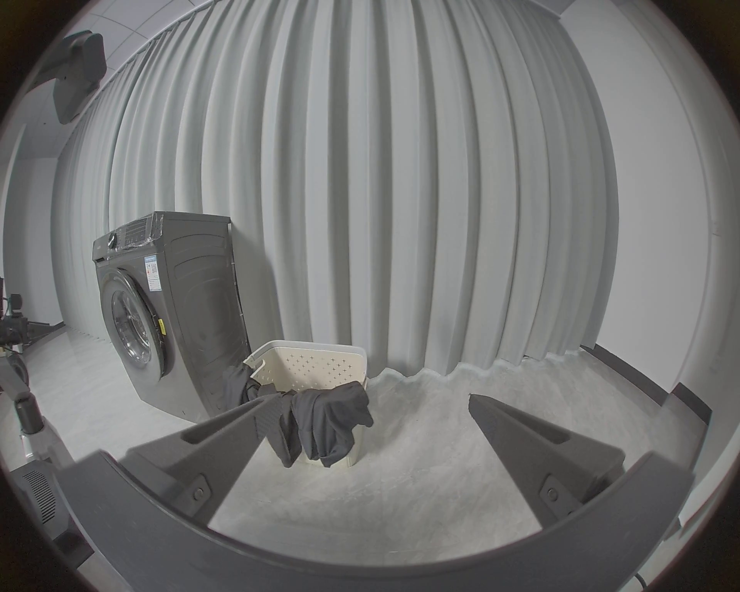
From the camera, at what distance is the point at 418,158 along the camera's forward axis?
27.72 inches

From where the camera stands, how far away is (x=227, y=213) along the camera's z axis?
82.1 cm

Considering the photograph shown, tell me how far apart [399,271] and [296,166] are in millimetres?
660

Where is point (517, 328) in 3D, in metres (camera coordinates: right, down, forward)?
(0.809, 0.178, 0.948)

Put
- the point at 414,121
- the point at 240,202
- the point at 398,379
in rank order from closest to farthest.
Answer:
the point at 414,121, the point at 240,202, the point at 398,379

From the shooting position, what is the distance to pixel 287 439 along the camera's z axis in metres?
0.408

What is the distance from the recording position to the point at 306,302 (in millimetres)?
949

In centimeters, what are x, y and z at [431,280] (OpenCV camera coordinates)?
(27.8, -7.3, 89.0)

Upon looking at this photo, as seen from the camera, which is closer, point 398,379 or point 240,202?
point 240,202

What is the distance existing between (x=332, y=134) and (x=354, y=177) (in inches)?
8.04

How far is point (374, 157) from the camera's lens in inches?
27.74

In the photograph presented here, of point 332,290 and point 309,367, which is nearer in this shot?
point 309,367

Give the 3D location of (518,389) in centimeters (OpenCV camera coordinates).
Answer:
(76.2, 48.3, 82.9)

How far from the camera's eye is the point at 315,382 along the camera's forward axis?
28.26 inches

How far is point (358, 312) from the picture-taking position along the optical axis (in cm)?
91.8

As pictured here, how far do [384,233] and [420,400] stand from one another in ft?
2.508

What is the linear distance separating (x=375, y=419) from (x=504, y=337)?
0.824m

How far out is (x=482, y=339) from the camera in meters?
0.963

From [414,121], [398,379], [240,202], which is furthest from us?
[398,379]

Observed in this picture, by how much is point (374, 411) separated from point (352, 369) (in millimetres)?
278

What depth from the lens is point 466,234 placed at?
2.543 feet

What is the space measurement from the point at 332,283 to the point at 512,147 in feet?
3.378
